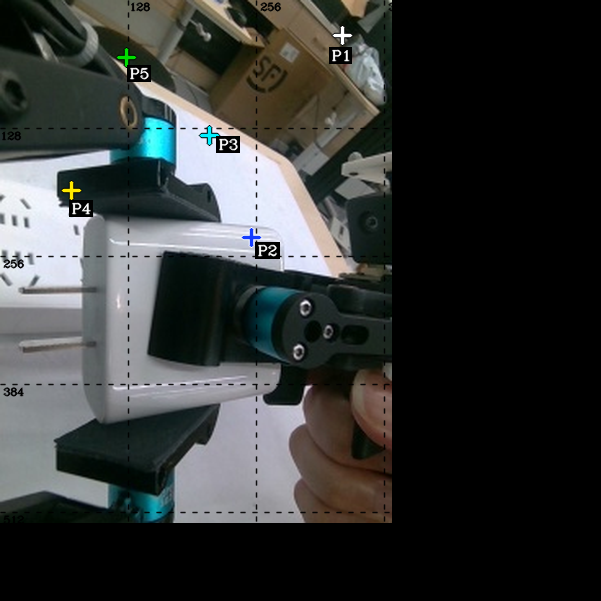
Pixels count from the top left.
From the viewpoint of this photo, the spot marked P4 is 3.2 inches away.
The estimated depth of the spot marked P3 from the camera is 20.5 inches.
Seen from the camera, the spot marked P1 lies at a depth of 98.6 inches.
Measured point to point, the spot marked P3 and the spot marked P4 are 18.6 inches apart.
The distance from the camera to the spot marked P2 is 4.1 inches.
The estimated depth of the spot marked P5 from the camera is 43.3 inches.
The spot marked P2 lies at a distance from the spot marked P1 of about 119.1 inches.
